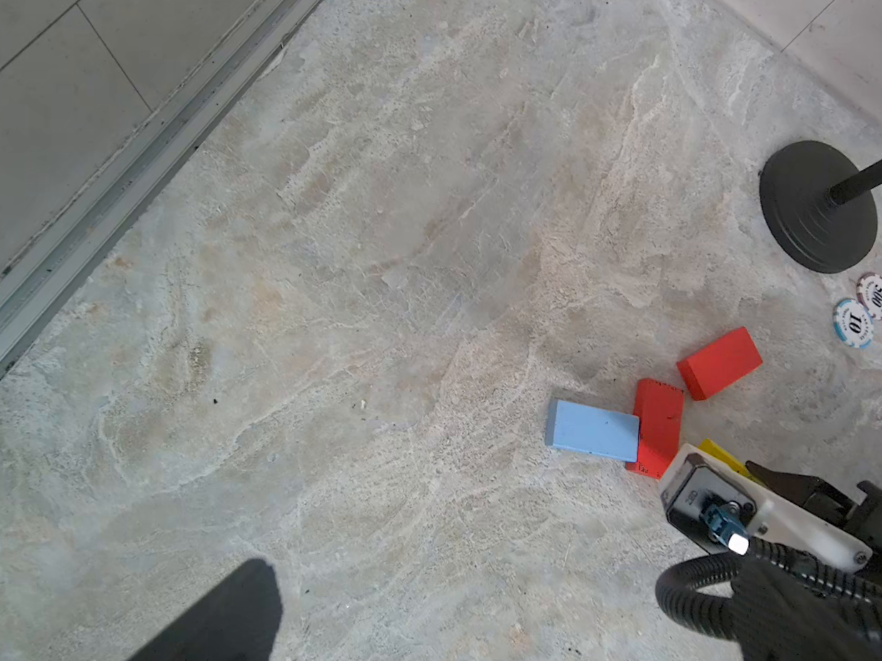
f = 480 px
what's the side-to-side gap from the fingers to the blue block at [582, 429]
Roughly is fine. Tell me briefly.
5cm right, more or less.
what's the side-to-side gap from the fingers to the red block at [730, 357]
Roughly is fine. Tell me briefly.
16cm right, more or less.
Forward distance along the gripper's axis, fingertips to the blue block at [582, 429]? Roughly is fine. Tell me briefly.
17cm ahead.
